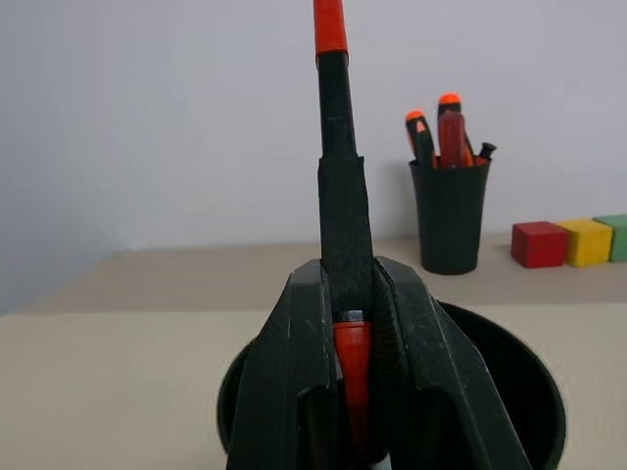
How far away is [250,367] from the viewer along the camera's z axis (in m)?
0.06

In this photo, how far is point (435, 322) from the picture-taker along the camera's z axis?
0.07 metres

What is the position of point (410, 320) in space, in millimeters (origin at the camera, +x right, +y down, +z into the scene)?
(17, 15, 67)

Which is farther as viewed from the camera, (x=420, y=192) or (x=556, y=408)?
(x=420, y=192)

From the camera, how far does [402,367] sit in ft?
0.20

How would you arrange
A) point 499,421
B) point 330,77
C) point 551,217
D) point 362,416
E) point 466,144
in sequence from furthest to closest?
point 551,217 > point 466,144 > point 330,77 > point 362,416 > point 499,421

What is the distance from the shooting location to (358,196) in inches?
3.86

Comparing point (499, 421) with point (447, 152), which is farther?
point (447, 152)

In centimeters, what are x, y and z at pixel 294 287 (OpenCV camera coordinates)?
(-0.4, 1.0, 7.9)

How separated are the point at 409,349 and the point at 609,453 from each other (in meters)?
0.21

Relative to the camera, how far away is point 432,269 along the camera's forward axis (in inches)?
16.74

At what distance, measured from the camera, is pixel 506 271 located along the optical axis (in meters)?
0.42

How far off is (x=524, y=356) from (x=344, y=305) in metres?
0.09

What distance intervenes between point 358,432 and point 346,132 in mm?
73

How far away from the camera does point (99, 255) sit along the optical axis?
1.934 feet

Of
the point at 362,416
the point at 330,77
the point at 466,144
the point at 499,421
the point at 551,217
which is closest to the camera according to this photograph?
the point at 499,421

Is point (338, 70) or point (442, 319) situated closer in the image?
point (442, 319)

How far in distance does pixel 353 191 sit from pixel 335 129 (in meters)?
0.02

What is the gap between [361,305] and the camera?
85 mm

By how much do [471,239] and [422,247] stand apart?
0.169 ft

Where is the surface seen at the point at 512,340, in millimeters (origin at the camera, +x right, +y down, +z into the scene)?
(75, 39, 145)

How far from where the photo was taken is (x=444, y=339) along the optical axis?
64 mm
